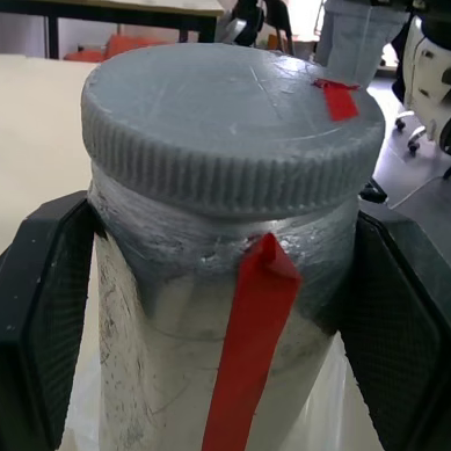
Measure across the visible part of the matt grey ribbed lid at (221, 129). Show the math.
Real size ≈ 4.6 cm
Edges: (82, 112), (378, 149)
Size in the image = √((378 − 82)² + (149 − 112)²) = 298 px
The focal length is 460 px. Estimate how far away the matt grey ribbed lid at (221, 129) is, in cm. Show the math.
Depth = focal length × real size / size in the image = 460 × 4.6 / 298 = 7.1 cm
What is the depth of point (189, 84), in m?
0.085
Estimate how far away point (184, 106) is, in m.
0.075
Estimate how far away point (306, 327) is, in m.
0.079
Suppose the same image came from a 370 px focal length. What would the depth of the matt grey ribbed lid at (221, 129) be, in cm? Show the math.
Depth = focal length × real size / size in the image = 370 × 4.6 / 298 = 5.7 cm
